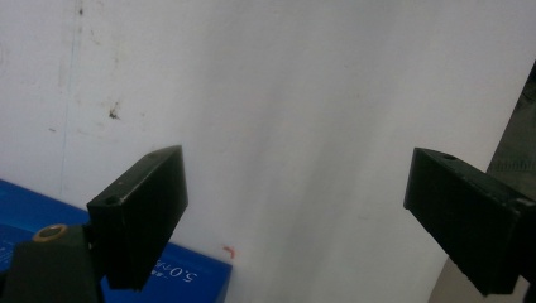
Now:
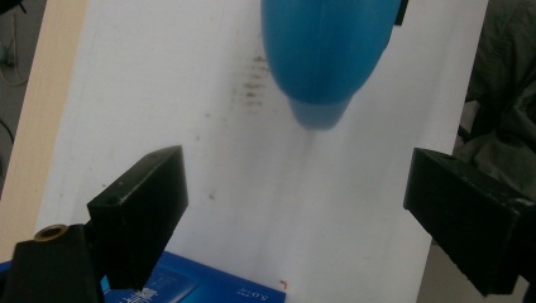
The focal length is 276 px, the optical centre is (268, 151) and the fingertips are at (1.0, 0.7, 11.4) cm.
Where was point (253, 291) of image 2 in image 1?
[176, 265]
